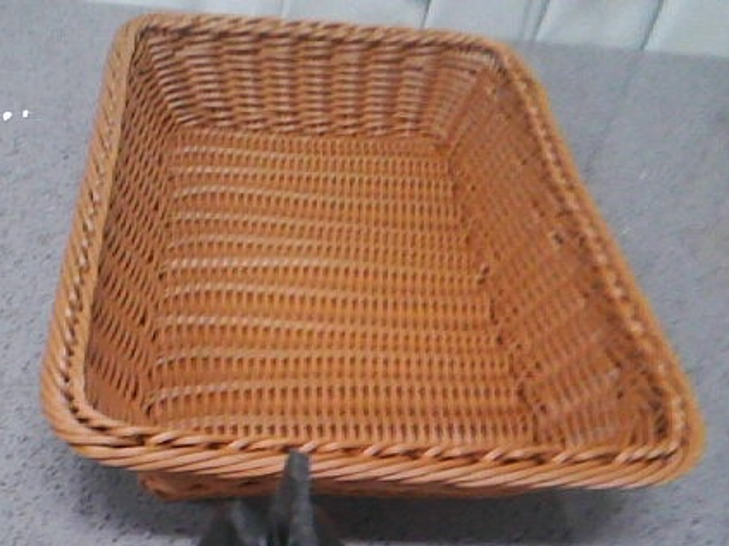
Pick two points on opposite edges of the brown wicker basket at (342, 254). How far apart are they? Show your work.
True size ~ 24.4 cm
Opposite edges: (66, 255), (621, 255)
Size in the image = 621 - 66 = 555 px
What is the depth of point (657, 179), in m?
0.56
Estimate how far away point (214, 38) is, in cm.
50.9
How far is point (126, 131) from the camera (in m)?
0.44
